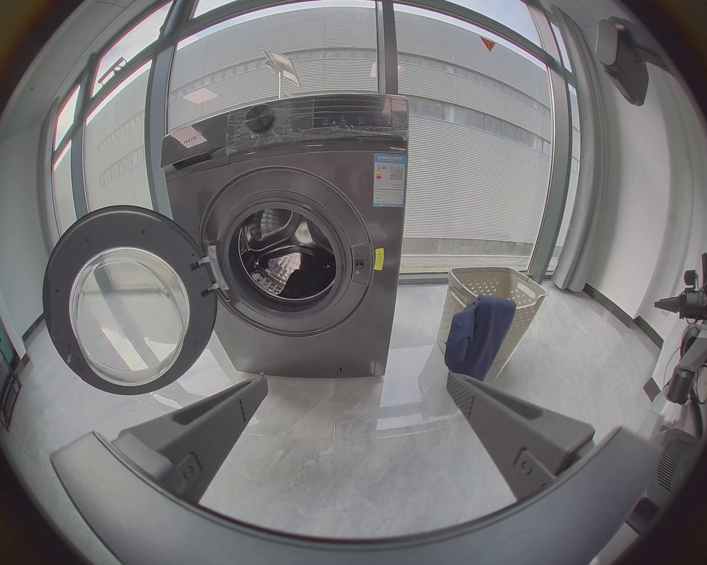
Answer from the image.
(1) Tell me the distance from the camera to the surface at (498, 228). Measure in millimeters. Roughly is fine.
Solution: 1231
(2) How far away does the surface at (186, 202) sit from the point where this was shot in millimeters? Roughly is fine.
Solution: 355
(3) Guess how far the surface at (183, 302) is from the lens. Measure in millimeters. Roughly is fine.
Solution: 369
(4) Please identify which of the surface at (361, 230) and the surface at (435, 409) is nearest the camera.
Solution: surface at (361, 230)
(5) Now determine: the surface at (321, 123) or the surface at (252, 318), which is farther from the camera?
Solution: surface at (252, 318)
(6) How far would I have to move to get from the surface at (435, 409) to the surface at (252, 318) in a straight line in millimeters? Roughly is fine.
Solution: 664
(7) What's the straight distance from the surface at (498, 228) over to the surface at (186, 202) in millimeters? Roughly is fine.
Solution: 1783
